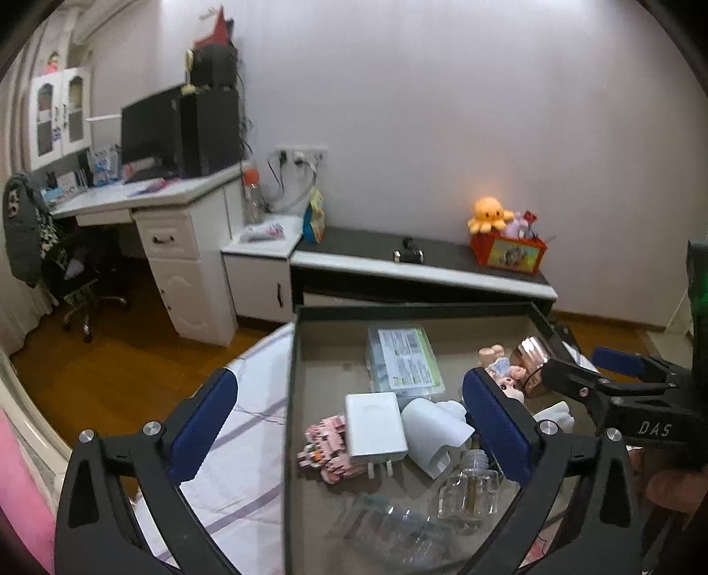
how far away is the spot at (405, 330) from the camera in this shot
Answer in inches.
11 inches
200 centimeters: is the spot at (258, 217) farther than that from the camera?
Nope
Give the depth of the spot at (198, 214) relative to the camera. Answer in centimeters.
84 centimeters
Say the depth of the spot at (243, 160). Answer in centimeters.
112 centimeters
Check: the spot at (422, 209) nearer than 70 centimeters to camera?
Nope
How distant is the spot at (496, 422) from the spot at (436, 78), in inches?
50 inches
